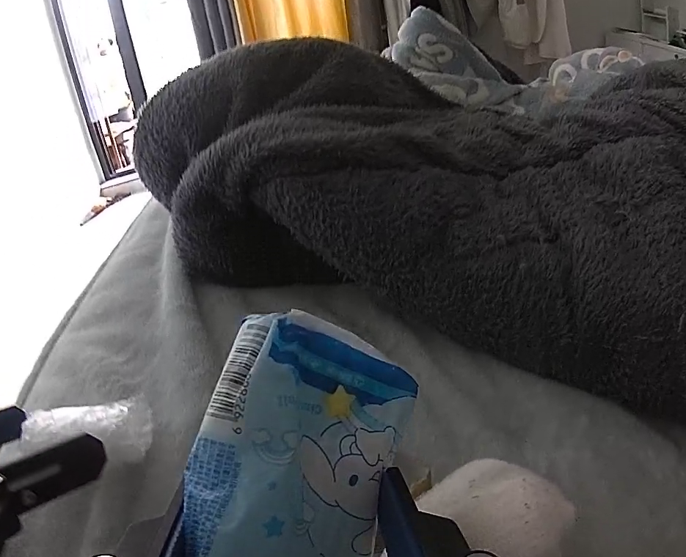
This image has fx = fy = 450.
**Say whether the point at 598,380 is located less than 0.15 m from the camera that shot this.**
Nope.

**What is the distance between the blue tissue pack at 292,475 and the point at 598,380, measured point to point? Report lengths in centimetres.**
Straight line: 19.2 cm.

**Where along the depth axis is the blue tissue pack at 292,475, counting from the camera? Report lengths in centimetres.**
Maybe 9.2 cm.

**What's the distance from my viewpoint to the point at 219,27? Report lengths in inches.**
Approximately 63.4 in.

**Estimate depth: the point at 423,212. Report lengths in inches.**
About 9.7 in from the camera.

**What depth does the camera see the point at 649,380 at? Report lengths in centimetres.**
19.0 cm from the camera.

